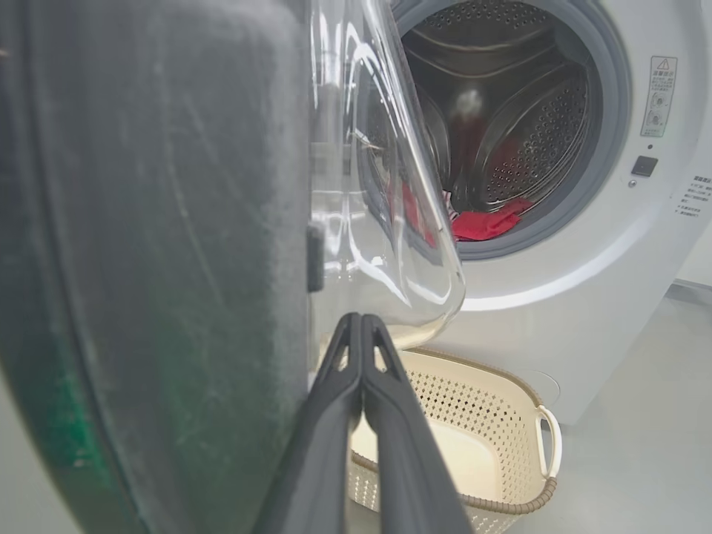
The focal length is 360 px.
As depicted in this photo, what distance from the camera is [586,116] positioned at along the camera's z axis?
40.6cm

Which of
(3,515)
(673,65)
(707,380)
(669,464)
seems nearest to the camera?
(673,65)

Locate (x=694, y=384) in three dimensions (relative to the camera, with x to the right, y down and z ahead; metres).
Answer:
(0.768, 0.266, 0.779)

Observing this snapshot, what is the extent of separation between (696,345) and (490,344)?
76.4 cm

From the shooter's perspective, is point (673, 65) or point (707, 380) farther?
point (707, 380)

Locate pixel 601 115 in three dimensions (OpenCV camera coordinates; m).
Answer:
(0.266, -0.164, 0.391)

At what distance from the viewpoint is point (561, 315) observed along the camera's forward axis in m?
0.50

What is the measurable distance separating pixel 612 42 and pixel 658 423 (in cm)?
70.1

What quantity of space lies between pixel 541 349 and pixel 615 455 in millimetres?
275

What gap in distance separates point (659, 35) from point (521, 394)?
0.46m

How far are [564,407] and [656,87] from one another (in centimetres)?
47.7

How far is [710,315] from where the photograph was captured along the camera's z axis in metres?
1.04

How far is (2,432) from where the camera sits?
20.24 inches

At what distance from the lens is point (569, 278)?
0.48m

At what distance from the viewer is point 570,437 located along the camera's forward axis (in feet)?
2.05

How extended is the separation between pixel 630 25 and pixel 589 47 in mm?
40

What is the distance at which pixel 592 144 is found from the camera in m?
0.41

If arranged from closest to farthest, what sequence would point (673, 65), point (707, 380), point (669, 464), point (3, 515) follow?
point (673, 65) < point (3, 515) < point (669, 464) < point (707, 380)

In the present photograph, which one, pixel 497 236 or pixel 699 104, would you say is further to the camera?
pixel 497 236

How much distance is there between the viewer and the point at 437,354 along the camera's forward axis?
0.57 metres

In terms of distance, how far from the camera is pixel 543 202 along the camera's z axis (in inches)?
18.30

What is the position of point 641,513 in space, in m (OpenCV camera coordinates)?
(0.438, 0.378, 0.515)

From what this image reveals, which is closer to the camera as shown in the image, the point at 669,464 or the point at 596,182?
the point at 596,182
